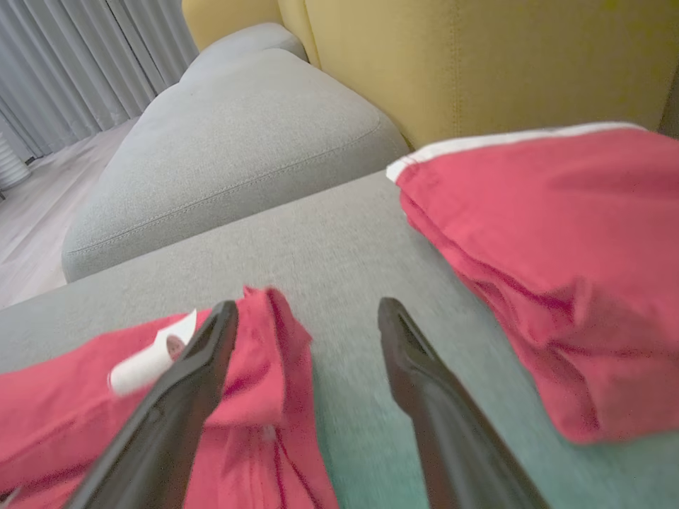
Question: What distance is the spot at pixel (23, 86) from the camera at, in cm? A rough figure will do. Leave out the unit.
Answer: 276

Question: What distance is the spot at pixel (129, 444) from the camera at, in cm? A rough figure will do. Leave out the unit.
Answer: 6

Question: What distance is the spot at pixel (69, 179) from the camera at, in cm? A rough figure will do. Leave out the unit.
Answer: 211

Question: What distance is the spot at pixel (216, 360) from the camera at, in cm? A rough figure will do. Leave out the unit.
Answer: 8

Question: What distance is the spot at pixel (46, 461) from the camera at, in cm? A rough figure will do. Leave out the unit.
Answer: 13

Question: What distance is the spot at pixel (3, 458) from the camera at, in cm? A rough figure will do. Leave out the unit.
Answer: 13

